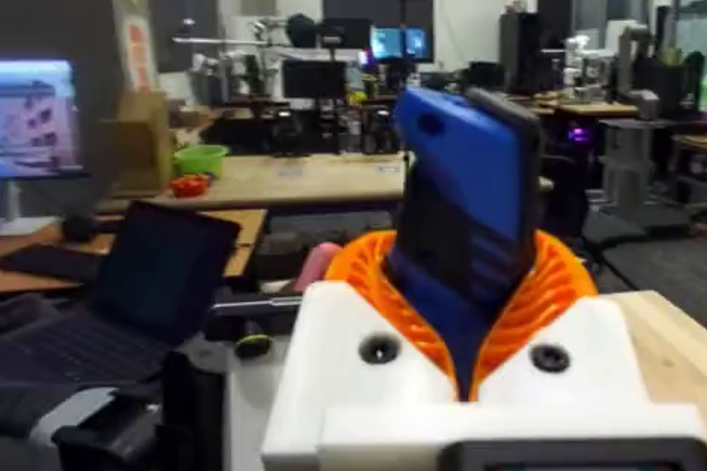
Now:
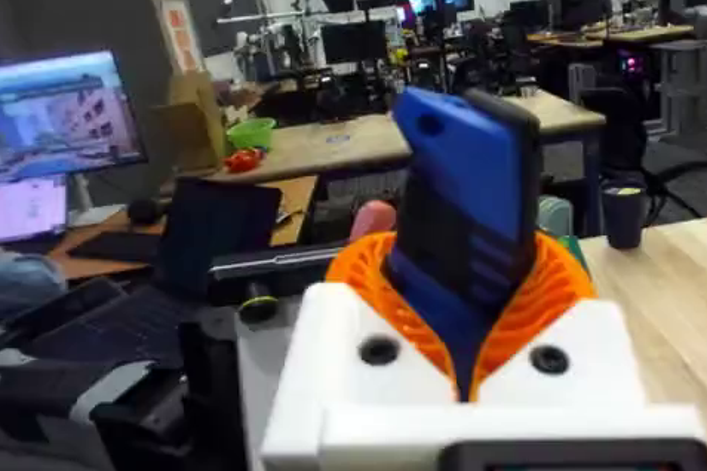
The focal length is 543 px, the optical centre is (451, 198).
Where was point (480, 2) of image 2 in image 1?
[441, 56]
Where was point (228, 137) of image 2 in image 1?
[176, 159]
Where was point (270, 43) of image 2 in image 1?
[227, 69]
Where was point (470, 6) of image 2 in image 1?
[430, 59]
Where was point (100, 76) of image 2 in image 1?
[52, 84]
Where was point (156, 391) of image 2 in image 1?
[118, 418]
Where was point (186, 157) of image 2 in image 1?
[128, 176]
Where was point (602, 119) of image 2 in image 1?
[549, 185]
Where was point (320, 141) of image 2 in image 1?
[271, 174]
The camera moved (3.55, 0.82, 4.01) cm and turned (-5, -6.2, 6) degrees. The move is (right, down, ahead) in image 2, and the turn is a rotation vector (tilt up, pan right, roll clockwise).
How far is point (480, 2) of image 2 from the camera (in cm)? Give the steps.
In image 1: (441, 56)
Lens distortion: small
Corrected for the turn = (441, 56) rotated by (5, 6.2, -6) degrees = (483, 2)
Shift in x = 483 − 480 = 3 px, too small to triangulate
Depth ≈ 573.0 cm
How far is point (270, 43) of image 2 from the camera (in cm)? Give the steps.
In image 1: (227, 69)
Lens distortion: small
Corrected for the turn = (227, 69) rotated by (5, 6.2, -6) degrees = (275, 45)
Shift in x = 275 − 270 = 5 px, too small to triangulate
Depth ≈ 450.4 cm
